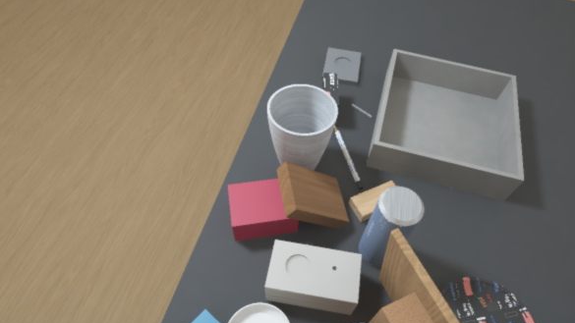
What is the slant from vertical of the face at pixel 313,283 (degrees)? 90°
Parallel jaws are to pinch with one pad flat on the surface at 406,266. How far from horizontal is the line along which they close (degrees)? 10°
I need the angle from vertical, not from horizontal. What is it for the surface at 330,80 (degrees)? 90°
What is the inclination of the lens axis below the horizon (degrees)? 53°
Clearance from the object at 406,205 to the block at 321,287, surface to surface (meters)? 0.02m
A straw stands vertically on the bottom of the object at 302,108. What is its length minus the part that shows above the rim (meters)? 0.12m
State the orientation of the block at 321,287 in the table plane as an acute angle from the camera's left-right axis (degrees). 11°
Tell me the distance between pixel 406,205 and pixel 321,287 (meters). 0.14m
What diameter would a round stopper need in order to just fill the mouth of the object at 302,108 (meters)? 0.09m
